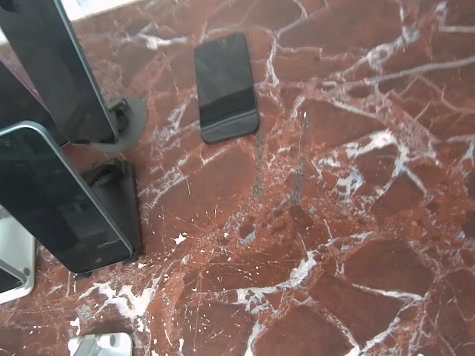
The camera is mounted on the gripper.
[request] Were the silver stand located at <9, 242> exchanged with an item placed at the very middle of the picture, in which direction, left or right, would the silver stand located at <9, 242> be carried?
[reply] right
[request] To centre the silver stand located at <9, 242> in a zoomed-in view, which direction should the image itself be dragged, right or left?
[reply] right
